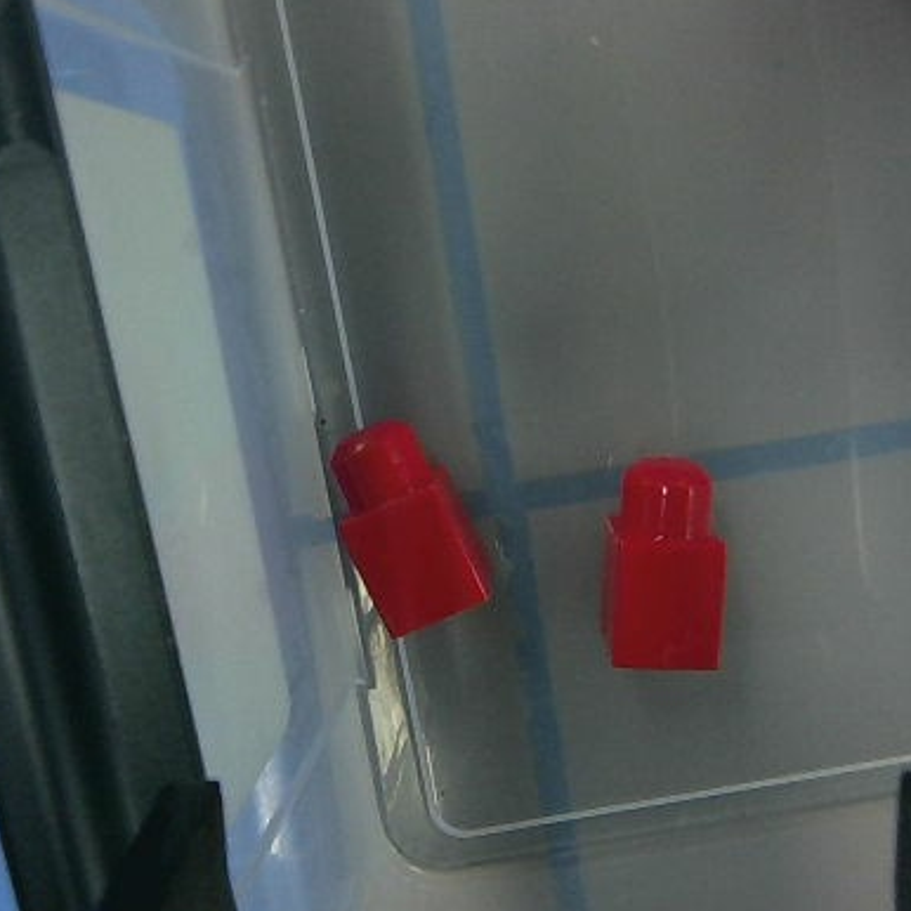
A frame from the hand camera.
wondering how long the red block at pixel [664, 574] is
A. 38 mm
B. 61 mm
B. 61 mm
